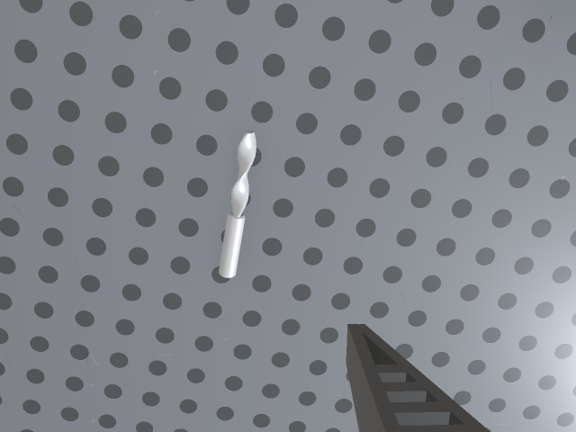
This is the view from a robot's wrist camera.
**Question:** Please compute the straight-line distance between the spot at pixel (396, 280) and the spot at pixel (552, 396). I need it in inches. Leave out the unit.
**Answer:** 4.3

**Question:** Say whether the spot at pixel (323, 429) is located less than 26 in from the camera that shot this.
**Answer:** yes

**Question:** Estimate depth: the spot at pixel (516, 418). I need it in inches. Leave out the unit.
**Answer:** 11.0

**Question:** Depth estimate for the spot at pixel (299, 409), please. I need it in inches. Leave out the unit.
**Answer:** 10.7

**Question:** For the spot at pixel (80, 373) and the spot at pixel (70, 57), which is farther from the camera?
**Answer:** spot at pixel (80, 373)

**Question:** Does the gap between the lens and the spot at pixel (552, 396) exceed 8 in?
**Answer:** yes

**Question:** distance from camera to the spot at pixel (396, 280), in inches? Leave out the unit.
**Answer:** 9.8

**Question:** What is the distance between the spot at pixel (323, 429) and the spot at pixel (70, 57), measured point to point, in inches? Leave out the unit.
**Answer:** 8.5

